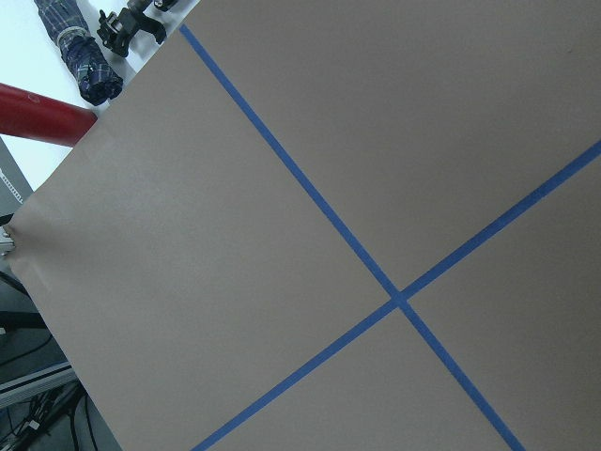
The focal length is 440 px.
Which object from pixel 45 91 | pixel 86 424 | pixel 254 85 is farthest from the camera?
pixel 86 424

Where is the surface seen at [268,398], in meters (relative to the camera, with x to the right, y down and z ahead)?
(-0.036, 0.189, 0.483)

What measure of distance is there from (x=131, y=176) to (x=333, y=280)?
0.931ft

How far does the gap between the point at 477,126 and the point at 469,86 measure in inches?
1.51

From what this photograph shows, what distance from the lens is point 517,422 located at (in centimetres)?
40.0

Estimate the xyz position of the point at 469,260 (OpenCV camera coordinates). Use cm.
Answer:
(15.9, 3.1, 41.3)

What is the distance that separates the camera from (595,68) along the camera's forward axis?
376 millimetres

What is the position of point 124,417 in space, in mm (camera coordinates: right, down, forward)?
(-222, 238, 548)

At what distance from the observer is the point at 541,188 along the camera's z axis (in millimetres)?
392

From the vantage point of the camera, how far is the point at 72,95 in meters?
0.684

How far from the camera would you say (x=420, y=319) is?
0.428 metres

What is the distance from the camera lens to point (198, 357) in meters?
0.512

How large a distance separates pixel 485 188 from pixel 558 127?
0.079 m

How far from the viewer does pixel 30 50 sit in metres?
0.713

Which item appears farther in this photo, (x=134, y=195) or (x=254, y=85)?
(x=134, y=195)

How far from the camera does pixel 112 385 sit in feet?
1.817

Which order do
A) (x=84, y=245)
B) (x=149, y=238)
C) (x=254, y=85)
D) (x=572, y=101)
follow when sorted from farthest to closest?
(x=84, y=245)
(x=149, y=238)
(x=254, y=85)
(x=572, y=101)

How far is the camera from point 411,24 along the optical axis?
1.403 feet

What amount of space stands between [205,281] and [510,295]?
322 mm

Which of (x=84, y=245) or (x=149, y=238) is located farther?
(x=84, y=245)

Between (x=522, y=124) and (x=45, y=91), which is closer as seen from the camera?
(x=522, y=124)

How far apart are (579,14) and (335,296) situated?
341mm

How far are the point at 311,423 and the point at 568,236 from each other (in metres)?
0.313
